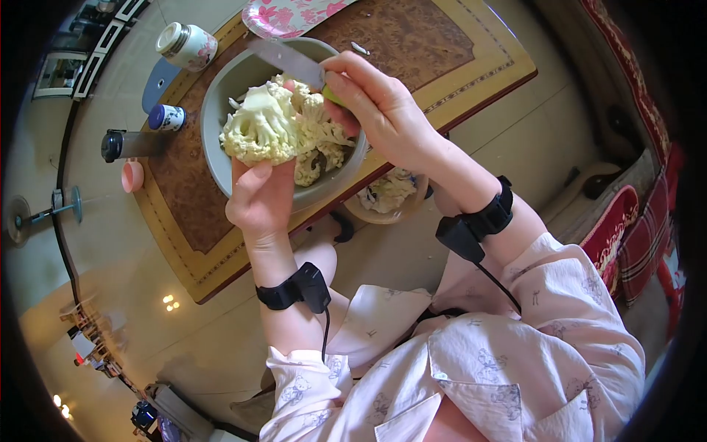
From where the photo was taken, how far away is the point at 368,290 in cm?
44.6

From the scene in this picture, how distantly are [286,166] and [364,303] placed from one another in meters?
0.307

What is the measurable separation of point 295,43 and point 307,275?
0.992 feet

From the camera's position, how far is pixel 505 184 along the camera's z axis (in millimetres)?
216

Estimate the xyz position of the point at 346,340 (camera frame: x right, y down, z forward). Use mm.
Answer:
(-2, 217, 365)

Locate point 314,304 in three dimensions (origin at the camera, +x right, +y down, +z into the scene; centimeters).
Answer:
(-4.3, 11.0, 27.7)

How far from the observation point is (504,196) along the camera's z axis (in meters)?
0.208

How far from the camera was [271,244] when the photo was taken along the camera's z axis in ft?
0.842

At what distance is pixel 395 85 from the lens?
15.9 centimetres

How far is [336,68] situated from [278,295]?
25.8 centimetres

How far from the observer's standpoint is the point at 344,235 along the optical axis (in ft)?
2.585

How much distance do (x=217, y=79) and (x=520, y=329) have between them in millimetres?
531

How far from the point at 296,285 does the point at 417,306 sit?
268 mm

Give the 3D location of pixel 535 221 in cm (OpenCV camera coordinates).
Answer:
(23.6, 0.2, 21.1)

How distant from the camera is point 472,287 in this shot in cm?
34.2

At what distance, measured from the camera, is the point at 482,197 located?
0.674 feet

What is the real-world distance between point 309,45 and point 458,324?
1.391ft

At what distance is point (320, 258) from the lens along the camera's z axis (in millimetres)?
516
